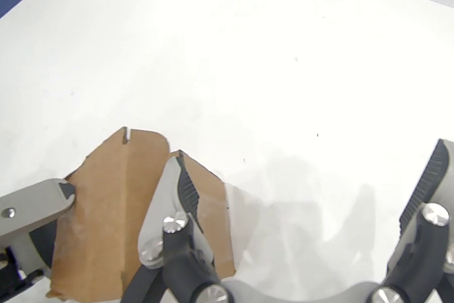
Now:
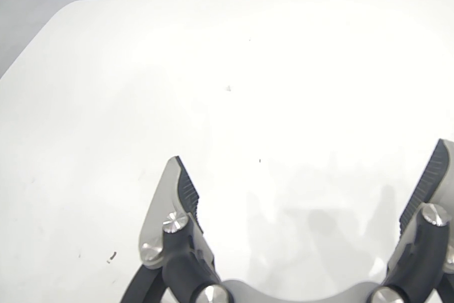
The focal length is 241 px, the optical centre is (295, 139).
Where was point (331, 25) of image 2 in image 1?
[405, 26]
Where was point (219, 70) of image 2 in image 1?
[288, 38]
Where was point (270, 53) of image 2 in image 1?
[341, 36]
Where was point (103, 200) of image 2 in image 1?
hidden
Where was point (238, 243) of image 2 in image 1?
[284, 204]
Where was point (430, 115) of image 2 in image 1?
out of view
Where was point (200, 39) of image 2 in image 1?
[271, 2]
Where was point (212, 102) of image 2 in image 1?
[277, 67]
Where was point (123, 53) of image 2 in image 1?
out of view
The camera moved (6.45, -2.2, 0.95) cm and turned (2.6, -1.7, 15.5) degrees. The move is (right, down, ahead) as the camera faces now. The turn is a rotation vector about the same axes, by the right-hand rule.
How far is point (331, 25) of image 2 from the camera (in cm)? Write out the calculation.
Same point in image 1: (405, 26)
Lens distortion: small
With the camera's turn undone = (405, 26) rotated by (-2.6, 1.7, -15.5) degrees = (378, 12)
Parallax in x = 378 − 331 = 47 px
Pixels from centre = 378 − 295 = 83 px
Depth = (focal length × move right − pixels from centre × move ahead) / parallax = (241 × 6.45 − 83 × 0.95) / 47 = (1554.45 − 78.85) / 47 = 1475.6 / 47 = 31.4 cm
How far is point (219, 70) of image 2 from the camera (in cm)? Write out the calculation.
Same point in image 1: (288, 38)
Lens distortion: small
With the camera's turn undone = (288, 38) rotated by (-2.6, 1.7, -15.5) degrees = (270, 55)
Parallax in x = 270 − 219 = 51 px
Pixels from centre = 270 − 295 = -25 px
Depth = (focal length × move right − pixels from centre × move ahead) / parallax = (241 × 6.45 − (-25) × 0.95) / 51 = (1554.45 − (-23.75)) / 51 = 1578.2 / 51 = 30.9 cm
